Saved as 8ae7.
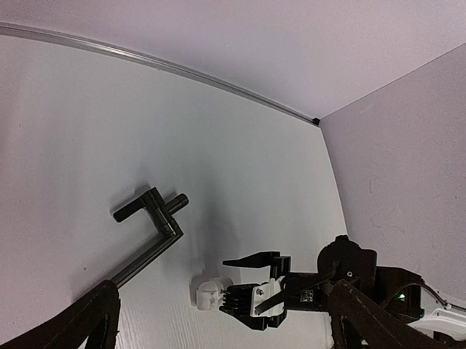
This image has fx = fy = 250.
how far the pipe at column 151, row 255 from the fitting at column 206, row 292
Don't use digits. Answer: Four inches.
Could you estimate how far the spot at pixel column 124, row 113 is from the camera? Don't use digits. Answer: Fifteen inches.
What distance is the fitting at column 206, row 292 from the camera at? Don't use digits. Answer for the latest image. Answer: Thirteen inches.
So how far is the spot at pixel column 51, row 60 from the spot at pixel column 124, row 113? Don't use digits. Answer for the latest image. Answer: Seven inches.
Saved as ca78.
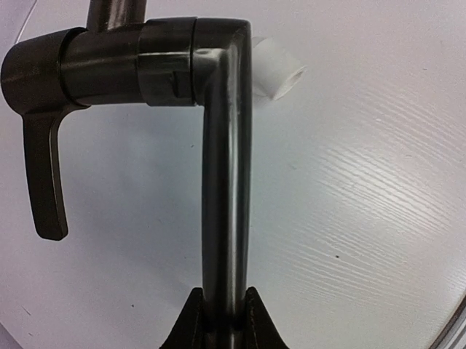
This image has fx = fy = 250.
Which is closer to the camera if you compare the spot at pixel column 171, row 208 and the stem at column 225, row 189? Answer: The stem at column 225, row 189.
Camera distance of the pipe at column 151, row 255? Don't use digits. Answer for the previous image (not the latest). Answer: Thirteen inches.
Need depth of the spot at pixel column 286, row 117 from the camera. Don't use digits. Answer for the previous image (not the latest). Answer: Twenty-nine inches.
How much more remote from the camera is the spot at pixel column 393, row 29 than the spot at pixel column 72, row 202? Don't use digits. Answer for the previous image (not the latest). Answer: Seven inches.
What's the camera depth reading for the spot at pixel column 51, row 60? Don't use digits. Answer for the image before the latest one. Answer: Thirteen inches.
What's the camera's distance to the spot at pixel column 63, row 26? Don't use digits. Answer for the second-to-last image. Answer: Fourteen inches.
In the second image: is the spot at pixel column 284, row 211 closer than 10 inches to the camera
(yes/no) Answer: Yes.
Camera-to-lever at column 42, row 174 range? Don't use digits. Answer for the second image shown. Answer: Three inches.
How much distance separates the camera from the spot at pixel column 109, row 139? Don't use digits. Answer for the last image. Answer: Nine inches.
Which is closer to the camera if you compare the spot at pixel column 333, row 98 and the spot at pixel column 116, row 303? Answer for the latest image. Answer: The spot at pixel column 333, row 98.
